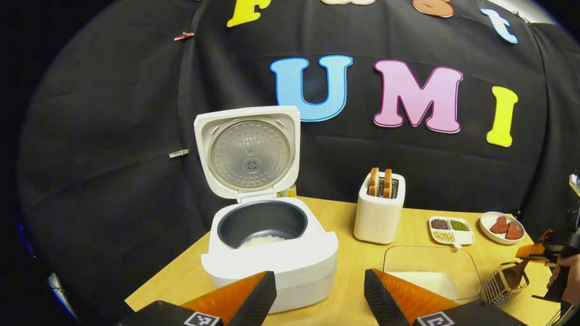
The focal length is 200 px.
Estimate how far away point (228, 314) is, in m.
0.078
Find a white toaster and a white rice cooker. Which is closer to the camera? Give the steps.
White toaster: at (379, 208), depth ~ 51.1 cm
White rice cooker: at (269, 253), depth ~ 28.8 cm
Comparison: 28.8 < 51.1
Closer: white rice cooker
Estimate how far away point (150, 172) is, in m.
0.698
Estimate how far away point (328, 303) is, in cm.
36.1
